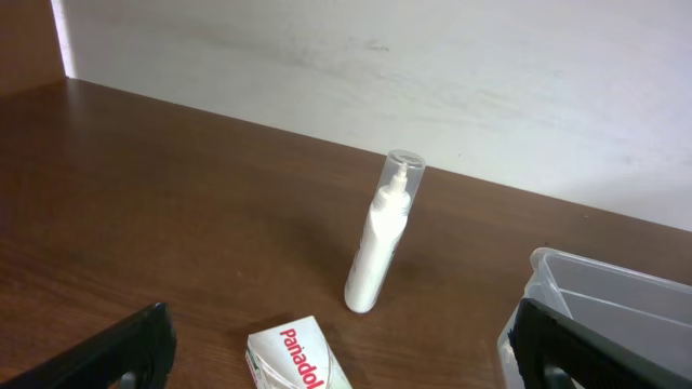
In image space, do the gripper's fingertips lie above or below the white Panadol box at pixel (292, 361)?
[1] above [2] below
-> 1
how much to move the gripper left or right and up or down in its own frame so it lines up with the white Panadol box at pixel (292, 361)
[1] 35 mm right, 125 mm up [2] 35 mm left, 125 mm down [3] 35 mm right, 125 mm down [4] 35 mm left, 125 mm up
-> 2
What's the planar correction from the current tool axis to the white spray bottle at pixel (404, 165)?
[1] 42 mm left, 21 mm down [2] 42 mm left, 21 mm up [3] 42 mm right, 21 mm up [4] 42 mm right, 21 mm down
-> 4
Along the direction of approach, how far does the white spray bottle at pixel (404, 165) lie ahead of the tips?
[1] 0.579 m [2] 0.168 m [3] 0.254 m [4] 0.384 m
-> 2
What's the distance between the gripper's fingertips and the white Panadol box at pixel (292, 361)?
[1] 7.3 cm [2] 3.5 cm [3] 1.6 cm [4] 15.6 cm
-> 4
